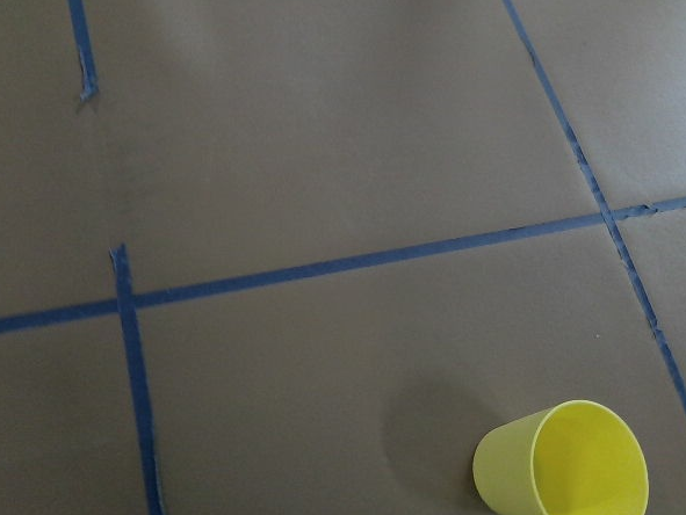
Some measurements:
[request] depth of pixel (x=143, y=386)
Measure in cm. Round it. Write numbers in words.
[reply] Thirty-two centimetres
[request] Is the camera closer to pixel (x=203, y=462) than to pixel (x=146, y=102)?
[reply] Yep
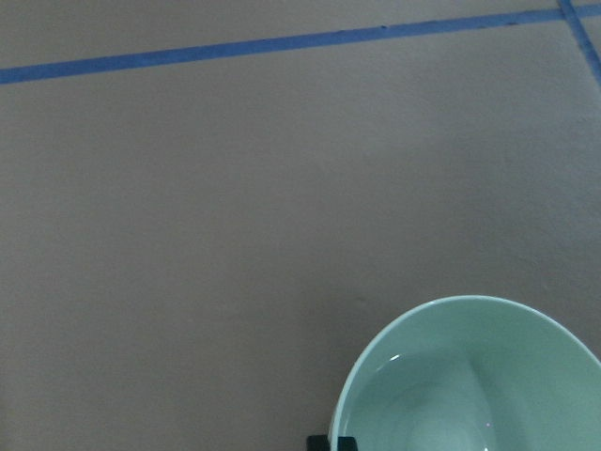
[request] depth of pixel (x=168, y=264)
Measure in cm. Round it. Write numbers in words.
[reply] Twenty-one centimetres
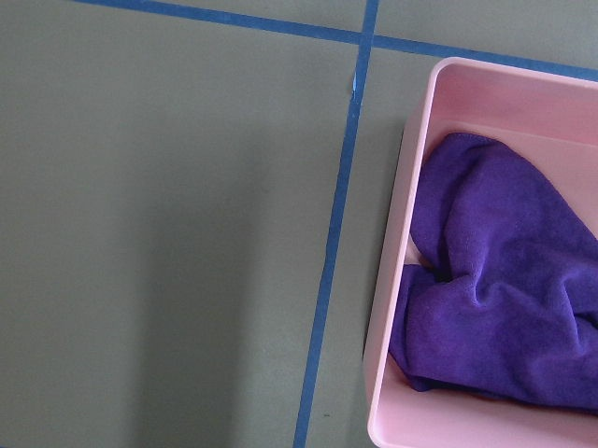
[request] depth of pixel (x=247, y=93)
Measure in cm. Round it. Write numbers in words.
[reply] Thirty-six centimetres
